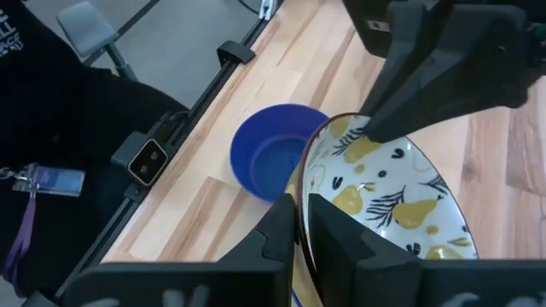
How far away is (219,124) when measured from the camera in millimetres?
355

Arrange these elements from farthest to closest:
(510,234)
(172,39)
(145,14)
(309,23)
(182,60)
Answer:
1. (145,14)
2. (172,39)
3. (182,60)
4. (309,23)
5. (510,234)

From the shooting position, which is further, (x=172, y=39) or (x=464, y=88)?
(x=172, y=39)

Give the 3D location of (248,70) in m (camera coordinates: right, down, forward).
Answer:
(-0.038, -0.122, 0.401)

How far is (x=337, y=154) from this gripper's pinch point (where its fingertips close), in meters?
0.04

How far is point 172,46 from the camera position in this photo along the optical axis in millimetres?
1582

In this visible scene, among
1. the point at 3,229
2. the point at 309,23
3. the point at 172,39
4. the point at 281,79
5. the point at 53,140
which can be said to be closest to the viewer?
the point at 281,79

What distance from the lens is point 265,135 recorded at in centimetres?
32.5

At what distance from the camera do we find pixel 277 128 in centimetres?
32.5

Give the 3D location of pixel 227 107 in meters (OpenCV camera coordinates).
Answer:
(-0.063, -0.062, 0.369)

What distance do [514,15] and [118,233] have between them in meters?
0.35

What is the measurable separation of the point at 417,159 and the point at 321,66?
275mm

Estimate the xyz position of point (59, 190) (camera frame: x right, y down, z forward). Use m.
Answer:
(-0.449, 0.075, 0.571)

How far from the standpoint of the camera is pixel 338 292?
7.0 centimetres

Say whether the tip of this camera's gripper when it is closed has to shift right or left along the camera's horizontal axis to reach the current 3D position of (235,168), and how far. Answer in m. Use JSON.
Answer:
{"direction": "left", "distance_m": 0.051}

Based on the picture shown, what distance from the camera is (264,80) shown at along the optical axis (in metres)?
0.39

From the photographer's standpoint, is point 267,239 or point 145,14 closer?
point 267,239

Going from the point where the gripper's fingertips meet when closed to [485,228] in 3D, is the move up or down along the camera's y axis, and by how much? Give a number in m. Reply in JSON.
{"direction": "down", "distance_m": 0.054}

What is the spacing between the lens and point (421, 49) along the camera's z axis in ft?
0.48

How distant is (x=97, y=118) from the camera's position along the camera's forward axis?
2.092 ft

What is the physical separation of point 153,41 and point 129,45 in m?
0.15

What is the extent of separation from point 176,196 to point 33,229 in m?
0.44

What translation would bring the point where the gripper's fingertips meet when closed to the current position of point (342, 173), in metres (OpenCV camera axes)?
(0.024, -0.009, 0.034)

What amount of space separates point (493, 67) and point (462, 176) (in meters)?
0.20

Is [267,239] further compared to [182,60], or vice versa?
[182,60]

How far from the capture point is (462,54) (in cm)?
13.5

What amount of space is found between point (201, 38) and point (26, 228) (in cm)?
133.7
